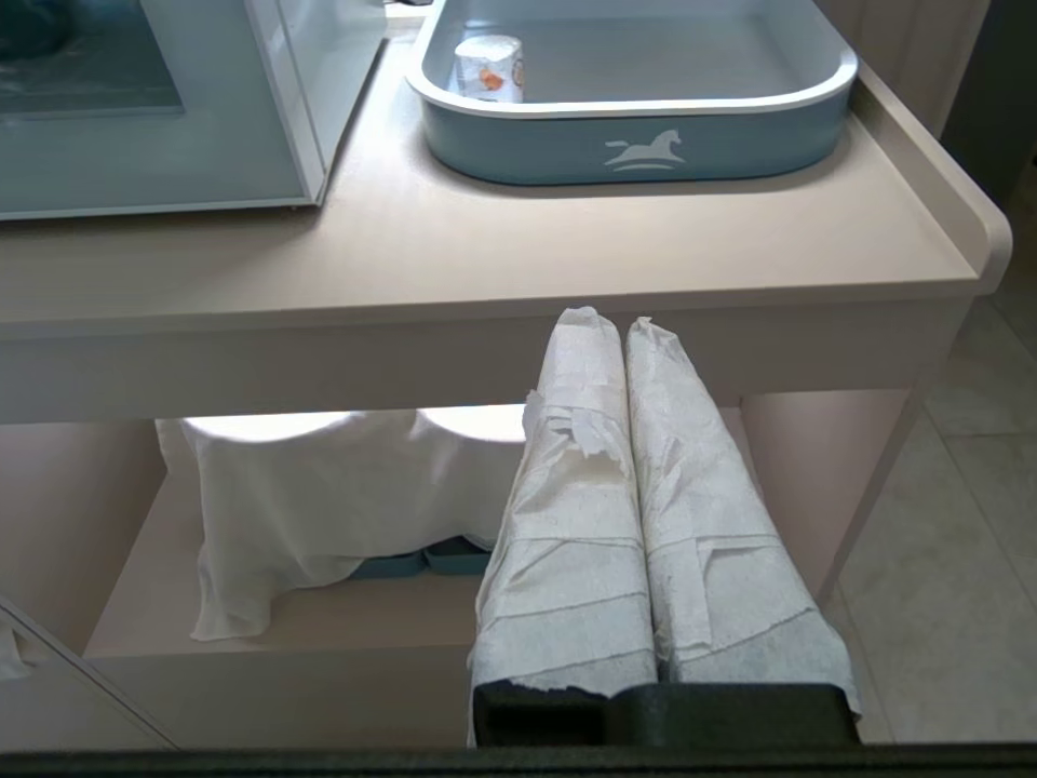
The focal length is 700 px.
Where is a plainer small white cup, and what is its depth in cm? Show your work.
Location: (487, 52)
Edges: (455, 69), (523, 69)
Apparent size = 523 - 455 = 68 px
Physical size ≈ 5.1 cm
Depth = focal length × physical size / apparent size = 700 × 5.1 / 68 = 52.5 cm
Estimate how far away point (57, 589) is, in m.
0.747
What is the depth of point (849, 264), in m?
0.433
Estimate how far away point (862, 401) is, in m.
0.585
